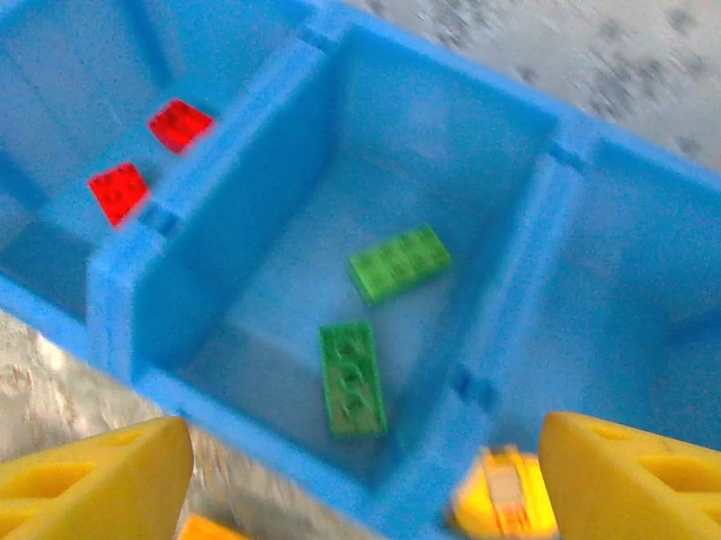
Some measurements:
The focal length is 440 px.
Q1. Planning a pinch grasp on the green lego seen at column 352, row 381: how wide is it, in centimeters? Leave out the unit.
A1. 3.2

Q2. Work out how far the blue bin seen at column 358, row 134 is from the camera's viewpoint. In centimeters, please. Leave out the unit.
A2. 32.5

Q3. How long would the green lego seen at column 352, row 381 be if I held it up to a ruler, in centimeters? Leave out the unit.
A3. 6.4

